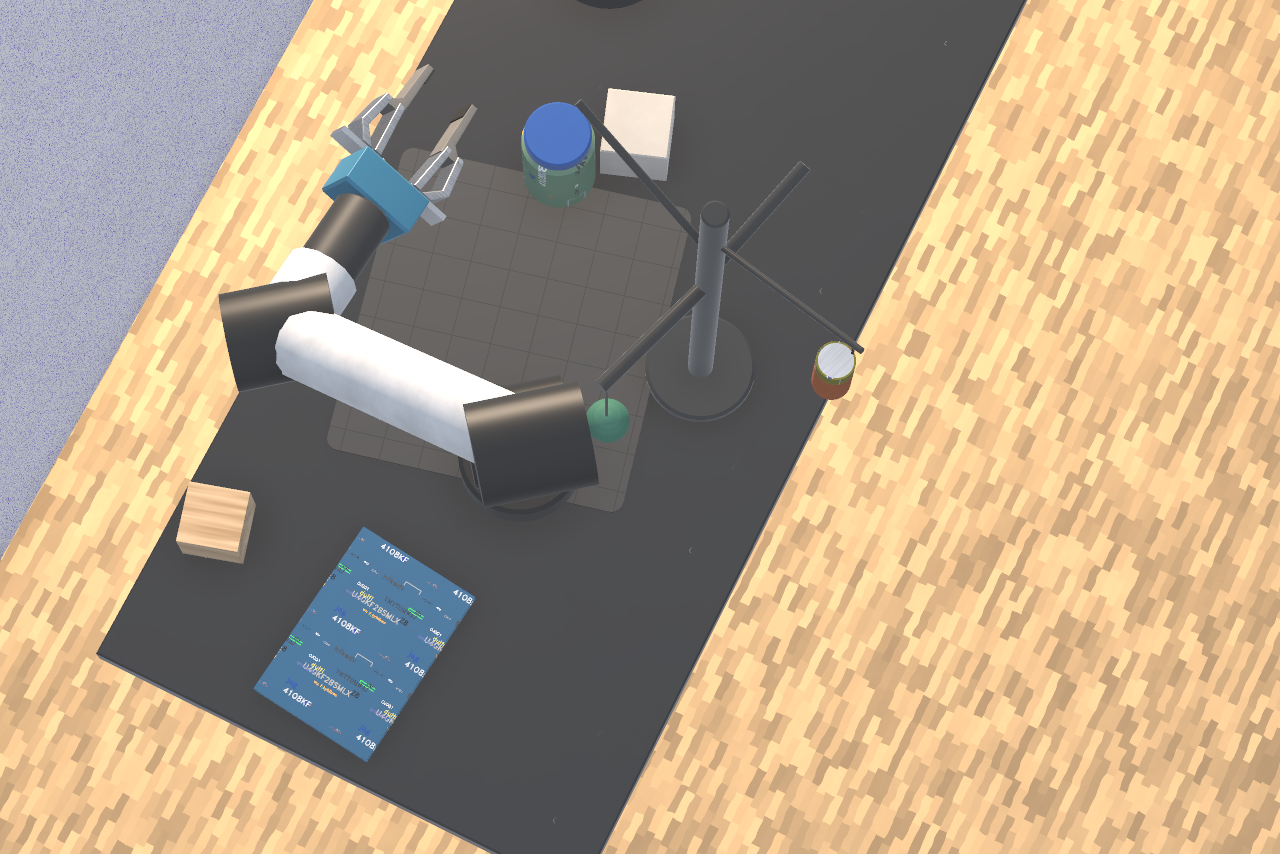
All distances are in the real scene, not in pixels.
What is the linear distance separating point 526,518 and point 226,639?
29.9 centimetres

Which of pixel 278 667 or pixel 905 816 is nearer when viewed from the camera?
pixel 278 667

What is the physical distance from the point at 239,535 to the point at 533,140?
0.455m

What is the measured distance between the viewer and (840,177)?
10.454 ft

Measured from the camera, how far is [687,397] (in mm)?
3111

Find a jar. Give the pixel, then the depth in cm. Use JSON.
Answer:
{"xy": [558, 155], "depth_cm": 306.4}

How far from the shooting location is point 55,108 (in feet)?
11.161

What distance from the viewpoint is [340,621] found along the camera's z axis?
3058mm

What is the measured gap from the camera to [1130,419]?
4028 millimetres

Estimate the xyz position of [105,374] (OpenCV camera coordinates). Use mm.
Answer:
(-651, -64, 4031)

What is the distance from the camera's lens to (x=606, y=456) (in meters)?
3.110

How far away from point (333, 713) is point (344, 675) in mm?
37

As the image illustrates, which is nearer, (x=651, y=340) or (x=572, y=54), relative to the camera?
(x=651, y=340)

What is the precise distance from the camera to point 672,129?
317.9 cm

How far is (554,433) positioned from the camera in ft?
8.730

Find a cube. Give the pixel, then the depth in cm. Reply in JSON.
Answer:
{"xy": [638, 132], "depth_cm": 312.8}

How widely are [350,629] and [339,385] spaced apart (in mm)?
339

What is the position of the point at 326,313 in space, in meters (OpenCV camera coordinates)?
(-0.270, -0.098, 2.848)

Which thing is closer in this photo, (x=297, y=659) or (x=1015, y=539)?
(x=297, y=659)
